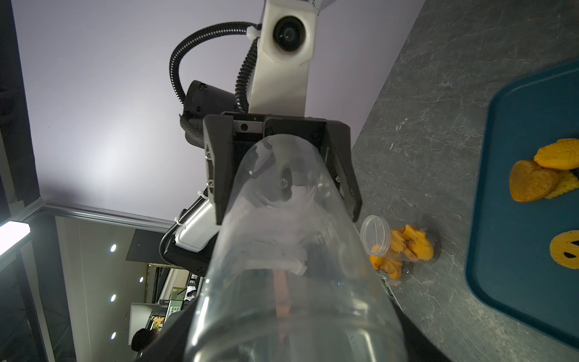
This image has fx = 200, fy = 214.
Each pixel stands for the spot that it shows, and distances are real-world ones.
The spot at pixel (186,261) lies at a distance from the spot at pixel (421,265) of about 42.8 centimetres.
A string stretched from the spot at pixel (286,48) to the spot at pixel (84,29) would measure 67.8 centimetres.
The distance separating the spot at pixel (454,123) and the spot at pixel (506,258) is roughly 22.4 centimetres.
